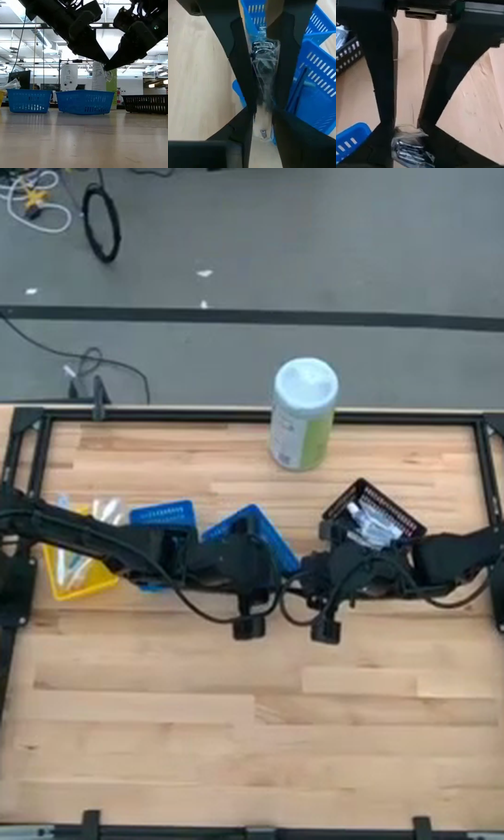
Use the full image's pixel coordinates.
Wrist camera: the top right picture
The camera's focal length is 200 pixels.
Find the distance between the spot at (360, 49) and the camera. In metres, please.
Maybe 0.279 metres.
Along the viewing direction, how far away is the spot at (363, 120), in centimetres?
It's 24.4 centimetres away.
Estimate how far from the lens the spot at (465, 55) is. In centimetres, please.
It's roughly 10.3 centimetres from the lens.
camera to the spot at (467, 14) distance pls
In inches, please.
Roughly 3.7 inches.
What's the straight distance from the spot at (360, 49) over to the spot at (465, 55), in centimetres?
About 21.0 centimetres.
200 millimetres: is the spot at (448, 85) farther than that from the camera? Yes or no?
No
